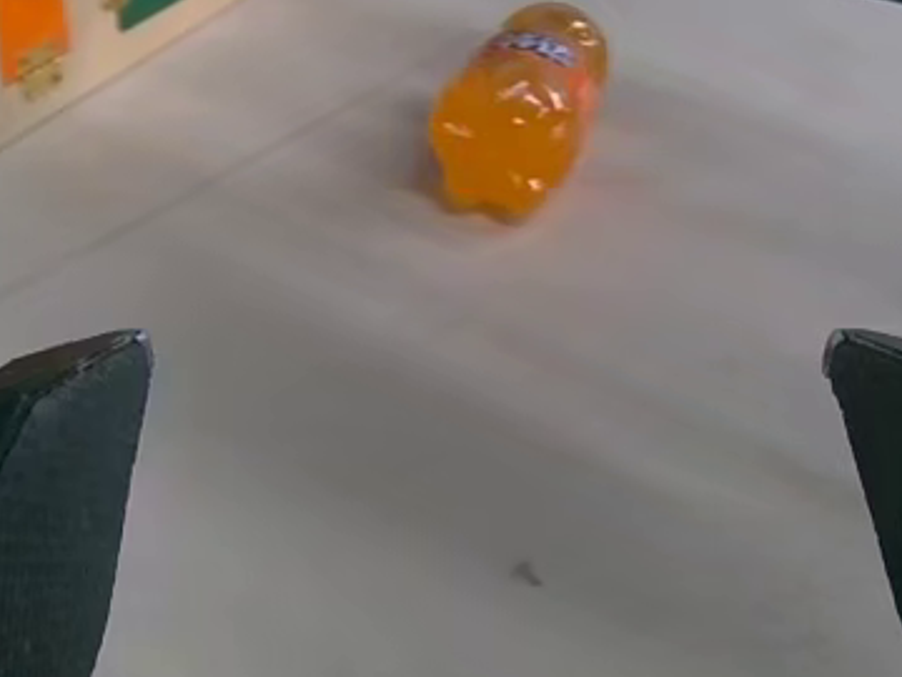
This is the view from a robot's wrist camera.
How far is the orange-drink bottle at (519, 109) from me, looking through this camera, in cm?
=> 34.4 cm.
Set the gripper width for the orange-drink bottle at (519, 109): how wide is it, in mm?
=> 52 mm.
